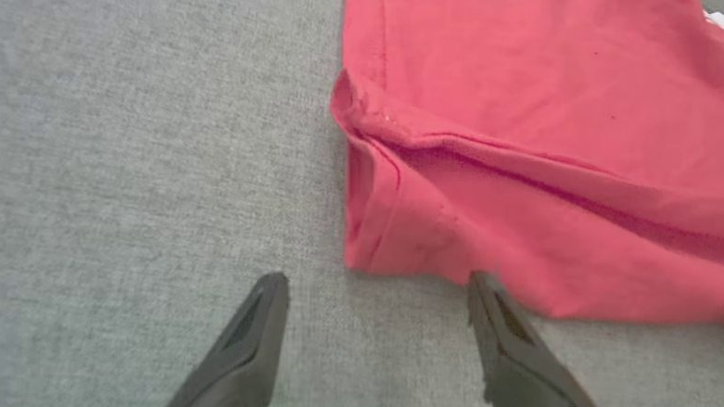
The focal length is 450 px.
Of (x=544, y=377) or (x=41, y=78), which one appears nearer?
(x=544, y=377)

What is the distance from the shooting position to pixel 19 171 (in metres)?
0.111

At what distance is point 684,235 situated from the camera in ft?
0.571

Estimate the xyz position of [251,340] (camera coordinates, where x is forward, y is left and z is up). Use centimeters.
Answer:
(8.1, 2.0, -2.5)

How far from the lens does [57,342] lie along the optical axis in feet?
0.317

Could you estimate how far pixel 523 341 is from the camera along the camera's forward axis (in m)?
0.082

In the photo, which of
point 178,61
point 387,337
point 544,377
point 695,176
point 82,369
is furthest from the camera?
point 695,176

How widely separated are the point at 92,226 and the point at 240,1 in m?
0.096

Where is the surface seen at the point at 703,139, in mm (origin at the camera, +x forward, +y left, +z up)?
(221, -170, 32)

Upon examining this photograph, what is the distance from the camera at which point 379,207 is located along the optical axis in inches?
4.43

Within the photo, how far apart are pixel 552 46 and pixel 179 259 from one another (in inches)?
7.44

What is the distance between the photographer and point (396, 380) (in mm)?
117

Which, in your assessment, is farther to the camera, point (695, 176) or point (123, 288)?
point (695, 176)

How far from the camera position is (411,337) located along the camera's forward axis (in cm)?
12.4

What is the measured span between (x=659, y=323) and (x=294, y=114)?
149 millimetres

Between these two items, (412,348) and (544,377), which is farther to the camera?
(412,348)

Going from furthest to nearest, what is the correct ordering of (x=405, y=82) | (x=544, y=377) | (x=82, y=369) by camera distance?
(x=405, y=82) → (x=82, y=369) → (x=544, y=377)

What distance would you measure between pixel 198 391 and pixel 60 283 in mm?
55

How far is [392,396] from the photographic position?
0.115 m

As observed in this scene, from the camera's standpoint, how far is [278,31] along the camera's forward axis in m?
0.164

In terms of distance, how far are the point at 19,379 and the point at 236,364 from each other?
5.4cm

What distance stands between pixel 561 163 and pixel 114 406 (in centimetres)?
14.3

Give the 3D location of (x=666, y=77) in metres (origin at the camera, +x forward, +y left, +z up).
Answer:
(0.241, -0.163, 0.068)
